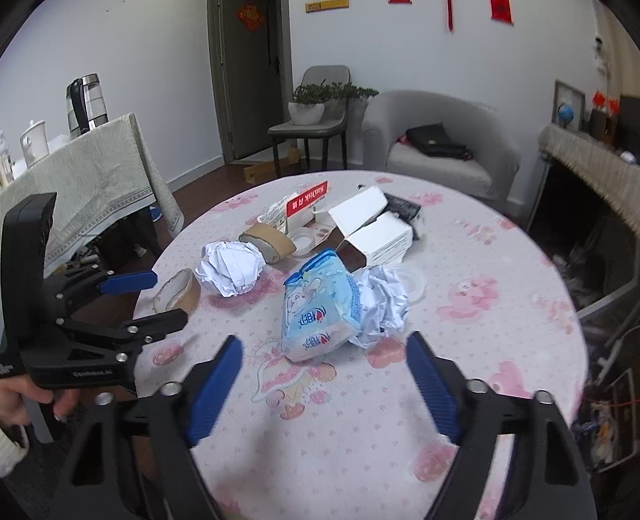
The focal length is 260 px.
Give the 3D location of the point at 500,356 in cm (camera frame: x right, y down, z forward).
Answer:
(13.9, 7.3, 15.2)

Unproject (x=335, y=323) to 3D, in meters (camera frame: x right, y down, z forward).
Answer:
(0.009, 0.038, 0.151)

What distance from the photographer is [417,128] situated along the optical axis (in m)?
1.21

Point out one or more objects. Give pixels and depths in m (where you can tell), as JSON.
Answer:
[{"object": "potted plant", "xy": [320, 101], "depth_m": 1.280}, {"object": "crumpled silvery wrapper", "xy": [383, 307], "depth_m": 0.165}, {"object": "pink-patterned tablecloth", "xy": [471, 252], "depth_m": 0.254}, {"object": "grey armchair", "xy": [441, 131], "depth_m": 1.178}, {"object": "tissue pack", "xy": [318, 311], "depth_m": 0.162}, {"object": "clear plastic lid", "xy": [410, 277]}]

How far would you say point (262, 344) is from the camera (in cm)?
18.0

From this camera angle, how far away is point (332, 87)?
1.26 metres

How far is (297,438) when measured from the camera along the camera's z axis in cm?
12.5

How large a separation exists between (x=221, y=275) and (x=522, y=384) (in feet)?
0.82

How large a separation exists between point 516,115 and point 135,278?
1.79m

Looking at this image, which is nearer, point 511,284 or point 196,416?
point 196,416

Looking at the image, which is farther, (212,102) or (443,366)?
(212,102)

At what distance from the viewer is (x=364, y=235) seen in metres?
0.21

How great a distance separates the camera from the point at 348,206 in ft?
0.75

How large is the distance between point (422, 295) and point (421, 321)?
1.14 inches

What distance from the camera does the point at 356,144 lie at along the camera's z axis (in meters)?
1.66

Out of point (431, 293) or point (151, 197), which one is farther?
point (151, 197)

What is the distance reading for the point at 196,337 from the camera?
184 millimetres

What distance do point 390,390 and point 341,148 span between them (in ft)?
5.60
